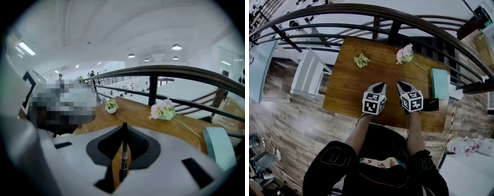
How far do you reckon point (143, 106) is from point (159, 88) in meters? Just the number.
1.54
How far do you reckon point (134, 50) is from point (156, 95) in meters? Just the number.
4.92
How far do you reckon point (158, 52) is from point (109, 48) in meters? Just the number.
3.65
